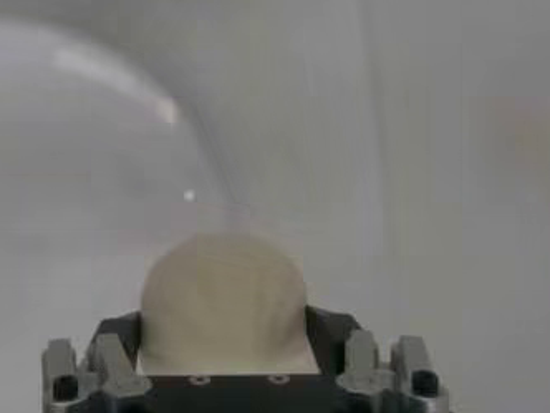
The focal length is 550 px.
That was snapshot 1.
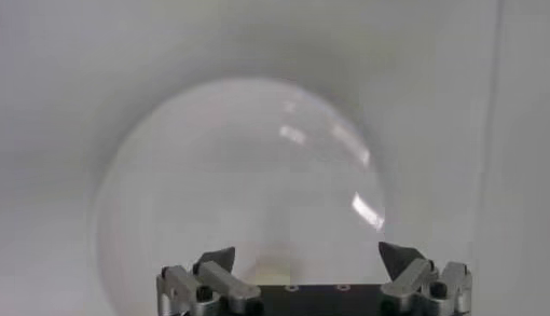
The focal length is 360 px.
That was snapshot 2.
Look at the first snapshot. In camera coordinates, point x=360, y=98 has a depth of 51.3 centimeters.
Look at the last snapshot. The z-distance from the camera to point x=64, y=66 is 34.7 centimeters.
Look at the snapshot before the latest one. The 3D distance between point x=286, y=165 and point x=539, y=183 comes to 19.0 centimeters.
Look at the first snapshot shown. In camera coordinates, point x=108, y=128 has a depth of 38.3 centimeters.
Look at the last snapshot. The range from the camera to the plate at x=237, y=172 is 39.2 centimeters.
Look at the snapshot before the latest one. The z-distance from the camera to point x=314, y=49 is 48.7 centimeters.
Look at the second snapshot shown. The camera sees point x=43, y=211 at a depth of 34.3 centimeters.
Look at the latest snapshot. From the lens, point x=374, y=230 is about 42.6 centimeters away.
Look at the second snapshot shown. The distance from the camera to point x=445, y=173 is 47.7 centimeters.
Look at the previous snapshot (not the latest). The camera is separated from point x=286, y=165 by 47.3 centimeters.
